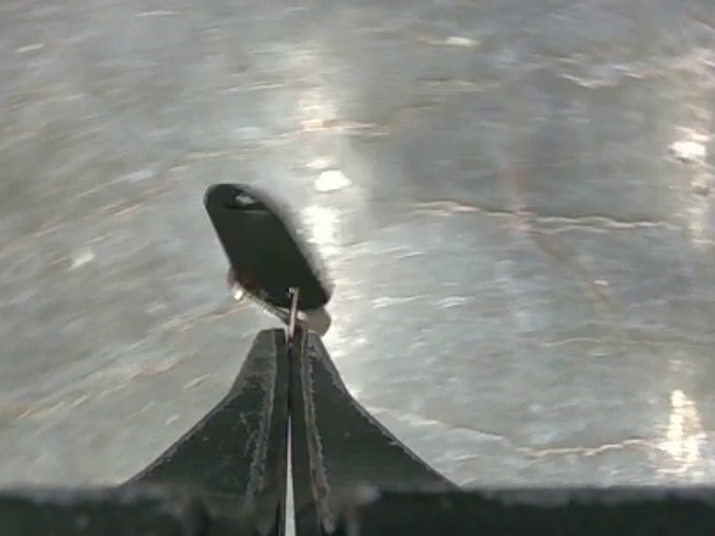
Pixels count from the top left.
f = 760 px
Given pixel x=218, y=170 and pixel x=698, y=153, return the one closer to the camera. pixel x=698, y=153
Would pixel x=319, y=181 be more than 0.1 m from the camera in this shot? (Y/N) Y
How far away from the viewer does pixel x=328, y=181 sit? Round it. 0.23 m
Please report the distance between the lens and pixel x=272, y=200. Round it. 0.24 m
How far is pixel x=309, y=253 from where the picture was taken? Round it. 0.24 m
In this photo, does pixel x=72, y=97 lie less than 0.1 m from the point the shot was taken from? (Y/N) N
Work out how far pixel x=218, y=170 is from pixel x=328, y=181. Round it. 0.04 m
